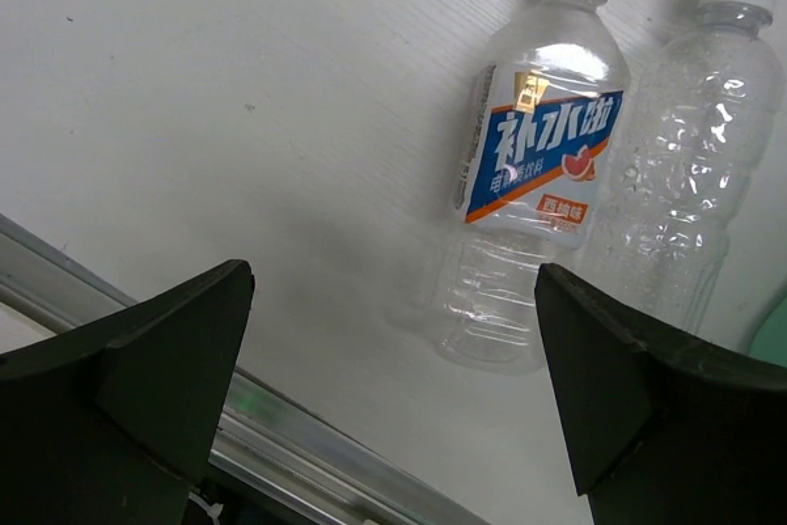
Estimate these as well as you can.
**Question:** If you stood behind the camera looking the way it points, which hand would be on the side of the labelled bottle at x=551, y=85: right or left?
**Answer:** right

**Question:** If the camera image were mistakenly flipped horizontally, would the labelled bottle at x=551, y=85 appear to the right or left of the gripper?
**Answer:** left

